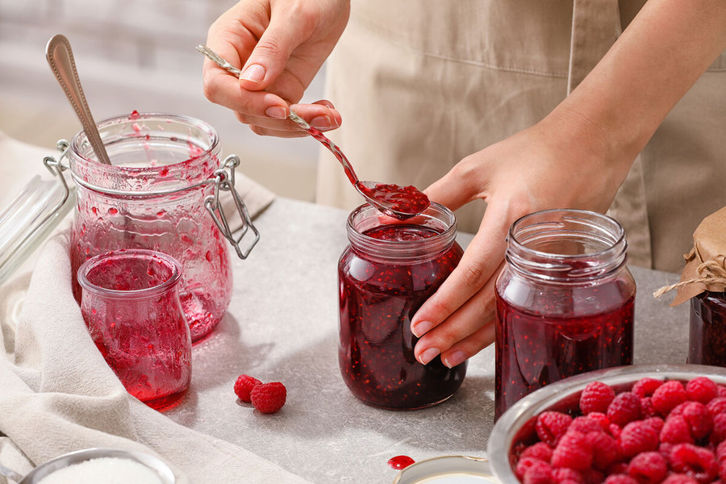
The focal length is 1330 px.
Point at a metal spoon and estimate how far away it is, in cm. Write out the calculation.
Location: (367, 189)
Opposite edges: (198, 45), (415, 214)
Size in pixels = √((415 - 198)² + (214 - 45)²) = 275 px
Physical size ≈ 15.1 cm
Distance from the camera = focal length × physical size / size in pixels = 1330 × 15.1 / 275 = 73.0 cm
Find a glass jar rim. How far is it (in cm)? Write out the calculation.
Location: (139, 171)
Opposite edges: (70, 164), (219, 143)
Size in pixels = √((219 - 70)² + (164 - 143)²) = 150 px
Physical size ≈ 8.3 cm
Distance from the camera = focal length × physical size / size in pixels = 1330 × 8.3 / 150 = 73.6 cm
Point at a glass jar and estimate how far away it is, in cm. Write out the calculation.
Location: (160, 205)
Opposite edges: (103, 121), (226, 308)
Size in pixels = √((226 - 103)² + (308 - 121)²) = 224 px
Physical size ≈ 12.7 cm
Distance from the camera = focal length × physical size / size in pixels = 1330 × 12.7 / 224 = 75.4 cm
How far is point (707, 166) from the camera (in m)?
0.910
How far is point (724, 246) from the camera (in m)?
0.650
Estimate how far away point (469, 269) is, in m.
0.681
